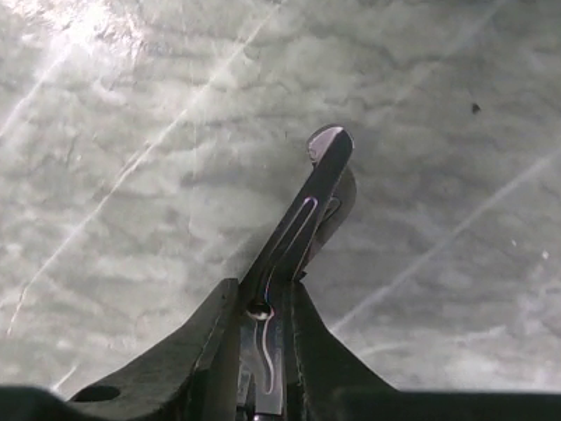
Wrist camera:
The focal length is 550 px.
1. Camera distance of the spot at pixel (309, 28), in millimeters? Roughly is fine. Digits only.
121
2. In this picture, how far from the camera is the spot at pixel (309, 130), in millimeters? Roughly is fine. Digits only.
133
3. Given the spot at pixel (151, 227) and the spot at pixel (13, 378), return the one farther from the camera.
spot at pixel (13, 378)
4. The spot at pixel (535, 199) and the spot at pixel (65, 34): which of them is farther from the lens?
spot at pixel (535, 199)
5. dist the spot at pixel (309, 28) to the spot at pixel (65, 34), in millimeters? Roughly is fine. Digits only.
54
